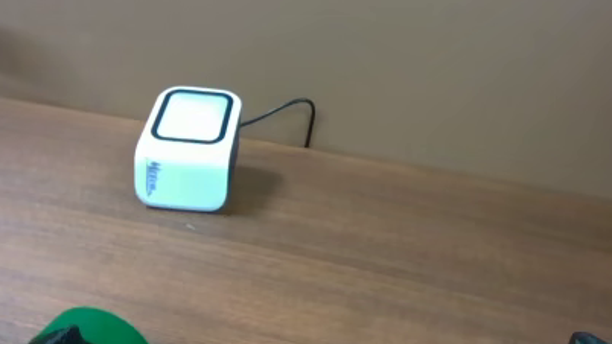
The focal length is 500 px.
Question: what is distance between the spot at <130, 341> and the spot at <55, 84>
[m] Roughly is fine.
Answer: Estimated: 0.55 m.

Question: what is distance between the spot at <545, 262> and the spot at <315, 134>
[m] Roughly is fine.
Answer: Estimated: 0.31 m.

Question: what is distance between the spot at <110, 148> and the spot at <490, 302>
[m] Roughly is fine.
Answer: Estimated: 0.45 m.

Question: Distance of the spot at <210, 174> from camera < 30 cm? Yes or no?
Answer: no

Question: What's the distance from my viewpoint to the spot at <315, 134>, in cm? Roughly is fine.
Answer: 64 cm from the camera.

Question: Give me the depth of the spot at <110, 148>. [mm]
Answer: It's about 598 mm away.

